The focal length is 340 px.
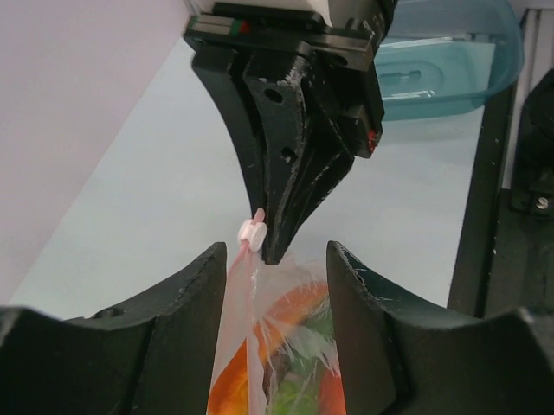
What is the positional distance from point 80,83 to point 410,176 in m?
0.622

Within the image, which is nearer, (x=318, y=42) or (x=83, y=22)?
(x=318, y=42)

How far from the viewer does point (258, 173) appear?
0.579 ft

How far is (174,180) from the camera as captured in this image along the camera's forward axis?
63.7 centimetres

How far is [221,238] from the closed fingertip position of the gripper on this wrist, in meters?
0.422

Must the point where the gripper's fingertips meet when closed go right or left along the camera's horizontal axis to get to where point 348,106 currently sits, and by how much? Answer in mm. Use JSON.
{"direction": "right", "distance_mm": 35}

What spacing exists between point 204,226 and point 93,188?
0.277 metres

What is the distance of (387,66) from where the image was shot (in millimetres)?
629

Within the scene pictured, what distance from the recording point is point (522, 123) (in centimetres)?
50.5

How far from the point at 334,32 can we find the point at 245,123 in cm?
5.6

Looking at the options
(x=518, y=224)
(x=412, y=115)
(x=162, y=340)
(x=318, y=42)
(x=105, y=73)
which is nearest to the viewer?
(x=162, y=340)

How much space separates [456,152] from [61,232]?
71.8 cm

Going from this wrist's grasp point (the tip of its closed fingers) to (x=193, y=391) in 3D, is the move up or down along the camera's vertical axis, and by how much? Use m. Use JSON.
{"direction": "down", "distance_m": 0.033}

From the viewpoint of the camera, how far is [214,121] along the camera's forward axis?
0.682 meters

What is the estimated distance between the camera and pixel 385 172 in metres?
0.538

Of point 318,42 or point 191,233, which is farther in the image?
point 191,233

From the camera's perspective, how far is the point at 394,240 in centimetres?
48.6

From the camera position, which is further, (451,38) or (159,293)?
(451,38)

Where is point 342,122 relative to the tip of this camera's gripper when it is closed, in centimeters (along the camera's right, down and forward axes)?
(3.3, -6.2, 2.1)

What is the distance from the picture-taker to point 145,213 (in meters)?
0.619

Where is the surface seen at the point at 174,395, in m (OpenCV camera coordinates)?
(-0.025, 0.043, 0.079)

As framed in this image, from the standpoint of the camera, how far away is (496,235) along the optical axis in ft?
1.483

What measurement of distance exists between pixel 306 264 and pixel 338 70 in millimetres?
385

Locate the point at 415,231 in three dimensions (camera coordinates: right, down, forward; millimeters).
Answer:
(195, 30, 485)

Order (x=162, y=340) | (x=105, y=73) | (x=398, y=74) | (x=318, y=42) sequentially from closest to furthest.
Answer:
(x=162, y=340) < (x=318, y=42) < (x=398, y=74) < (x=105, y=73)

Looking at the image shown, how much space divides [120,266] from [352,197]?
40.9 centimetres

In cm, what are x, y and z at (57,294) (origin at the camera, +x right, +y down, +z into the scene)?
(-38.8, 14.7, 58.4)
